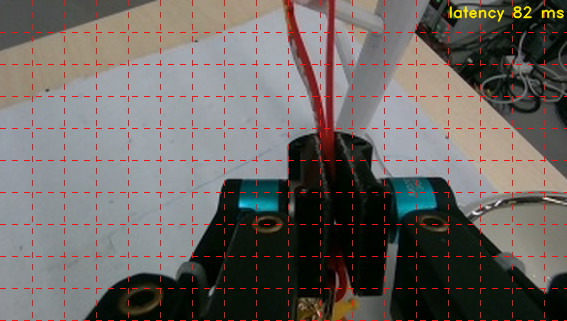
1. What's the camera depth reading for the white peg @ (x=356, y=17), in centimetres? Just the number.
14.7
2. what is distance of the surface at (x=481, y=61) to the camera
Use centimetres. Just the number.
122.3
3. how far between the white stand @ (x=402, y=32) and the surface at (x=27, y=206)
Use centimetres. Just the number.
25.6
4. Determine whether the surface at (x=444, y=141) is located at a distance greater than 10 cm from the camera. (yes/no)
Yes
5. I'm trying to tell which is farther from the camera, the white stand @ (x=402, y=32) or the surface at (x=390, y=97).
surface at (x=390, y=97)
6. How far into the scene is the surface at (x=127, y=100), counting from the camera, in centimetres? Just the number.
29.3
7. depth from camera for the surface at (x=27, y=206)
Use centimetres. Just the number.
24.8
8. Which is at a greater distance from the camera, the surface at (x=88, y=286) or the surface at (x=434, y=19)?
surface at (x=434, y=19)
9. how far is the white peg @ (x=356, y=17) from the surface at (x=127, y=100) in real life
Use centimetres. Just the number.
21.3
